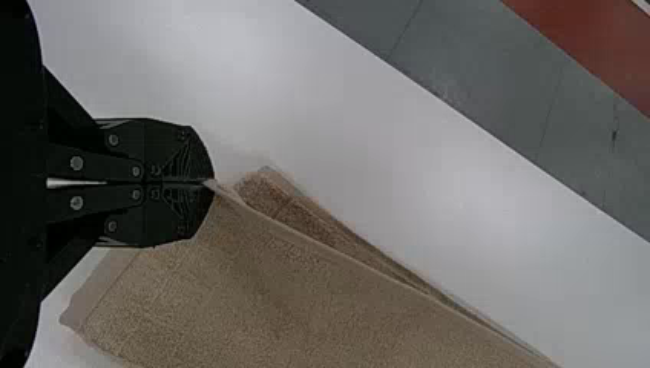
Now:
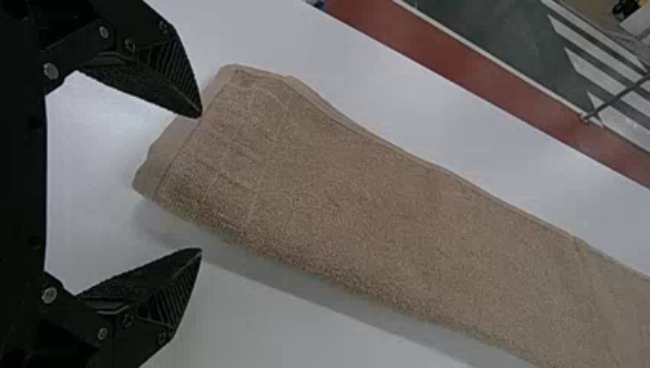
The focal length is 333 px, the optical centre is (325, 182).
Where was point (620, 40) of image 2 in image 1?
out of view
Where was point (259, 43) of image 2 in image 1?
[255, 100]
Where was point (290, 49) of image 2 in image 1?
[292, 105]
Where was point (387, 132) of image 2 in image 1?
[378, 223]
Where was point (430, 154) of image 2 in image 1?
[425, 252]
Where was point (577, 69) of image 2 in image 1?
out of view
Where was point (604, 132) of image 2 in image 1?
out of view
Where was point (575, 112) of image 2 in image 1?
out of view
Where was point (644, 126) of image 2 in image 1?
out of view
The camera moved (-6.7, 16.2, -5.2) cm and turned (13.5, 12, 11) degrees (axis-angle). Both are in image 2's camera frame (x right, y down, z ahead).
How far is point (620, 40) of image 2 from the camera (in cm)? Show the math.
In image 1: out of view, so can't triangulate
Depth by eye ≈ 551.5 cm
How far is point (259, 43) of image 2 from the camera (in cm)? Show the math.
In image 1: (255, 100)
Lens distortion: small
Without the rotation = (255, 100) rotated by (-13.5, -12, -11) degrees = (173, 199)
Shift in y = 199 − 43 = 156 px
Pixels from centre = 199 − 182 = 17 px
Depth = (focal length × move down − pixels from centre × move ahead) ÷ shift = (333 × 16.2 − 17 × (-5.2)) ÷ 156 = (5394.6 − (-88.4)) ÷ 156 = 5483 ÷ 156 = 35.1 cm
